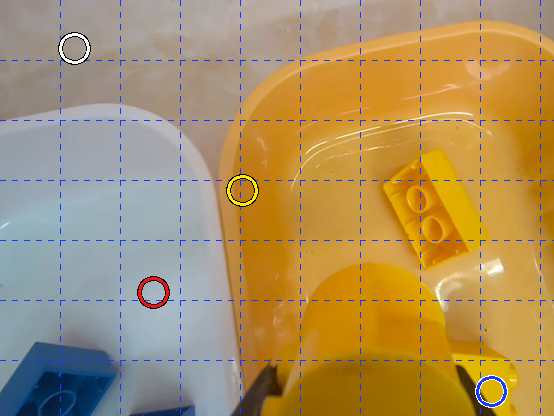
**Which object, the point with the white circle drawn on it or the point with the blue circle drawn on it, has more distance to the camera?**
point with the white circle drawn on it

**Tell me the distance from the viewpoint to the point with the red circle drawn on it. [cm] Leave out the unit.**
21.7

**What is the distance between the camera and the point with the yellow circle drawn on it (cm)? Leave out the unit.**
15.6

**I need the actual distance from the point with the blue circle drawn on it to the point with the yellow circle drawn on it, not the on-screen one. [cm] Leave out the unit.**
13.2

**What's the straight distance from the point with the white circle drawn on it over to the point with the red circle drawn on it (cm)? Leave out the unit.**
15.1

